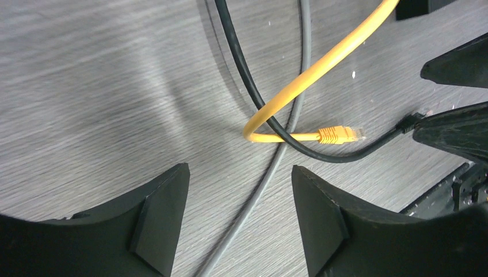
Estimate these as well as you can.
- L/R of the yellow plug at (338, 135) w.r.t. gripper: Right.
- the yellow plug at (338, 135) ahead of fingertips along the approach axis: 5.1 centimeters.
